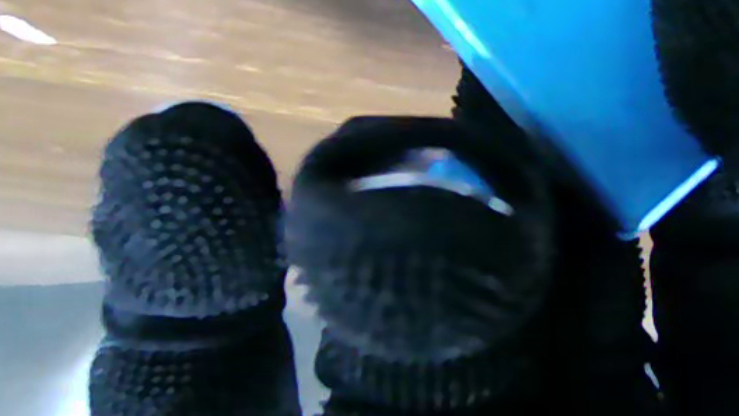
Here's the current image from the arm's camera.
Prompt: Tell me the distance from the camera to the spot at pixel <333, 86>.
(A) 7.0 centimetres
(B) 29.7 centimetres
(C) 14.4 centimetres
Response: C

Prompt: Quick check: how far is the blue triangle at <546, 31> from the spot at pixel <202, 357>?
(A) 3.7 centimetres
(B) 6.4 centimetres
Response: B

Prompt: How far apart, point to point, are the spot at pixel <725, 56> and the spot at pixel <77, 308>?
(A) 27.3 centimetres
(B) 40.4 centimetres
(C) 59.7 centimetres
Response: B

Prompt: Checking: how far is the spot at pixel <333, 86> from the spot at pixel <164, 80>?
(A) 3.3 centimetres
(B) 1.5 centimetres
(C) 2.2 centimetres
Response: A

